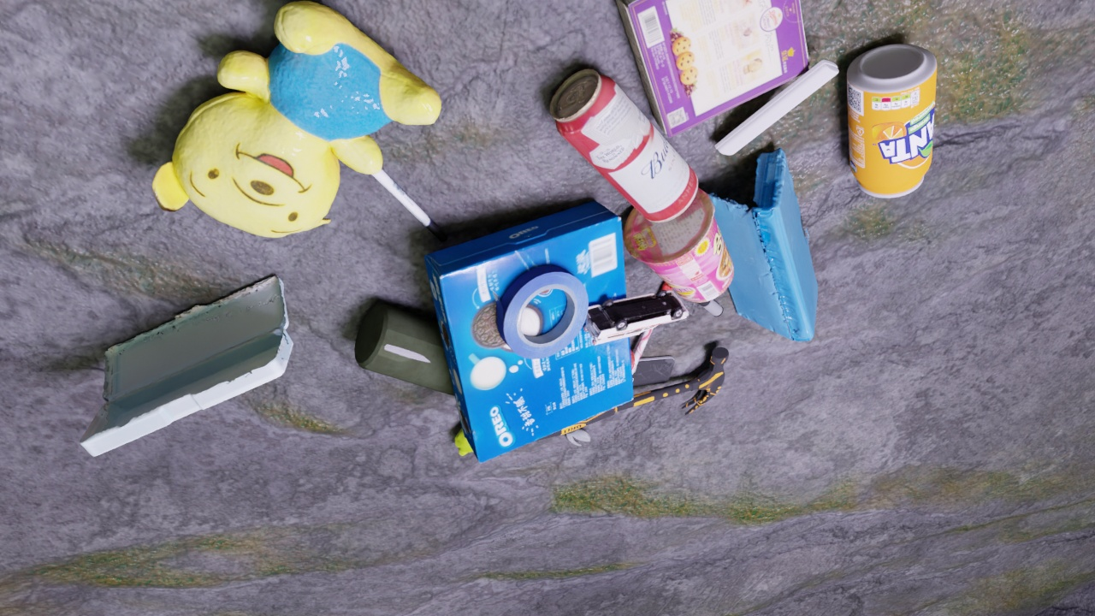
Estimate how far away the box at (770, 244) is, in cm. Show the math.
Edges: (760, 154), (800, 341)
True span across the line of sight ≈ 21.6 cm
Span in the image = √((800 - 760)² + (341 - 154)²) = 191 px
Focal length ≈ 780 px
Distance = focal length × true span / span in the image = 780 × 21.6 / 191 = 88.2 cm
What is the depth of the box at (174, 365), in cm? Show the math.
Edges: (81, 439), (293, 346)
True span across the line of sight ≈ 21.9 cm
Span in the image = √((293 - 81)² + (439 - 346)²) = 232 px
Distance = focal length × true span / span in the image = 780 × 21.9 / 232 = 73.6 cm
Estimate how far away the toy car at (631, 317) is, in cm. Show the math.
Edges: (585, 326), (683, 303)
True span across the line of sight ≈ 10.5 cm
Span in the image = √((683 - 585)² + (326 - 303)²) = 101 px
Distance = focal length × true span / span in the image = 780 × 10.5 / 101 = 81.1 cm
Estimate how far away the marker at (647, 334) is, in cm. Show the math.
Edges: (666, 283), (631, 365)
True span across the line of sight ≈ 10.8 cm
Span in the image = √((666 - 631)² + (365 - 283)²) = 89 px
Distance = focal length × true span / span in the image = 780 × 10.8 / 89 = 94.7 cm
